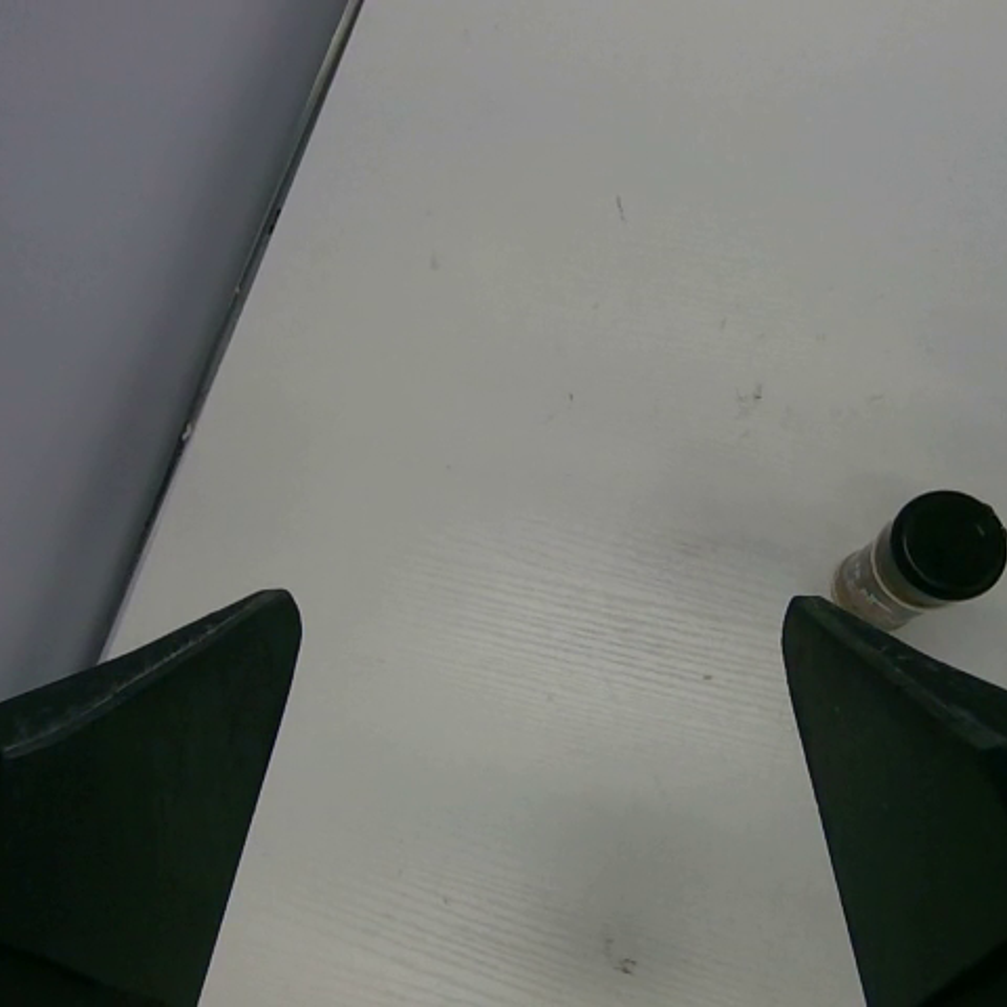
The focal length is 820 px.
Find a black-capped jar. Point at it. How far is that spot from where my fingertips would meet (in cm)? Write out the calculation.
Where the fingertips would meet: at (539, 611), depth: about 14.9 cm
Black-capped jar: at (940, 554), depth: about 28.8 cm
Ahead = object depth - fingertip depth = 28.8 - 14.9 = 13.9 cm
Right of the fingertips: about 13.6 cm
Down from the fingertips: about -0.4 cm
Total distance = sqrt(ahead^2 + right^2 + down^2) = sqrt(13.9^2 + 13.6^2 + (-0.4)^2) = 19.5 cm
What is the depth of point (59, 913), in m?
0.079
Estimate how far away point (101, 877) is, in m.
0.086
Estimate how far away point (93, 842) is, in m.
0.084
